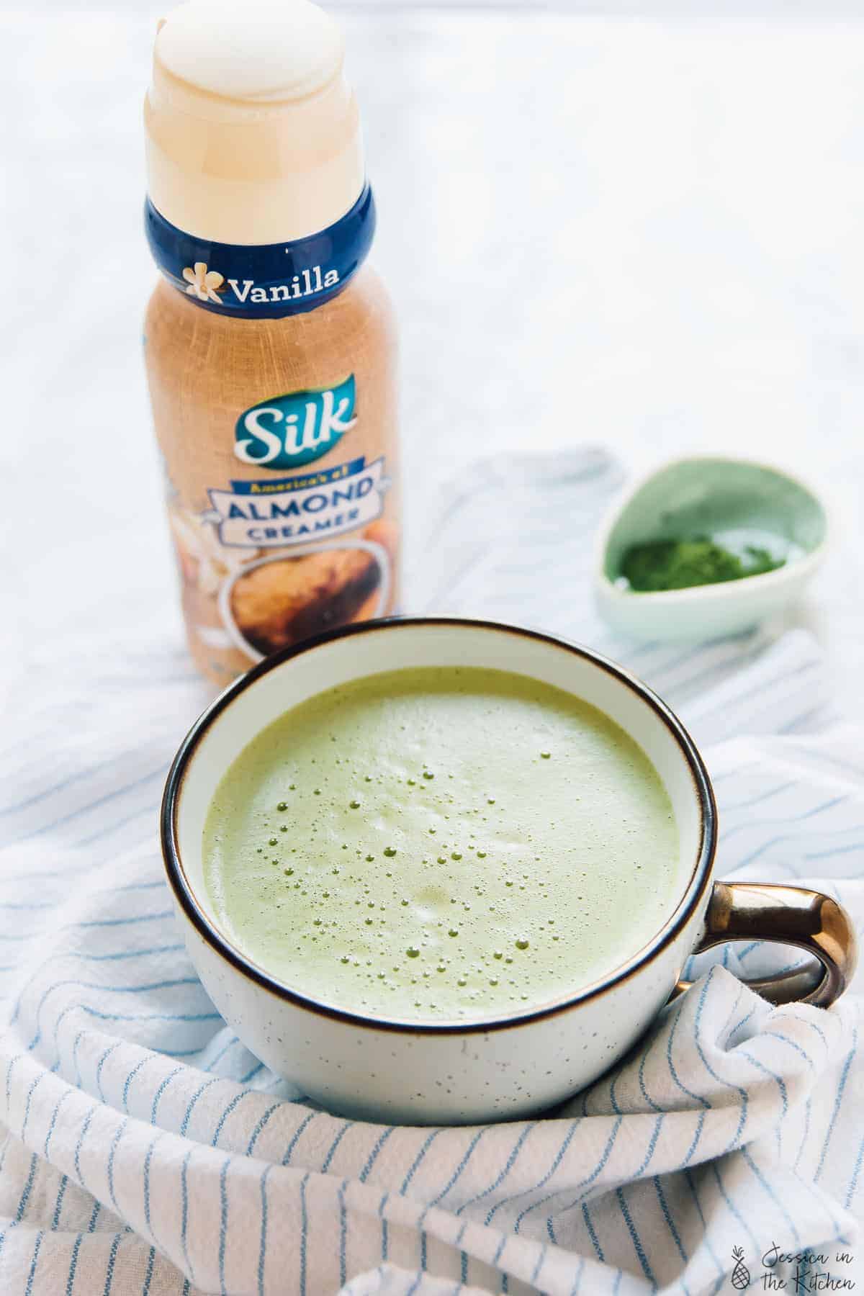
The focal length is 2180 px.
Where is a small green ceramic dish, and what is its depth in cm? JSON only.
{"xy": [709, 516], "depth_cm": 65.2}
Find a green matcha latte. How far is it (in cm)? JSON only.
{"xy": [441, 847], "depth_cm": 49.2}
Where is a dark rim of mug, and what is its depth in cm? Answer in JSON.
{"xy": [398, 1024], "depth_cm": 44.2}
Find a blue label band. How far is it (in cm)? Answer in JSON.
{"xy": [263, 265], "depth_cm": 50.3}
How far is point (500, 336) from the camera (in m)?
0.753
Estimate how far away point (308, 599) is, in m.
0.579
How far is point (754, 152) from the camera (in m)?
0.830
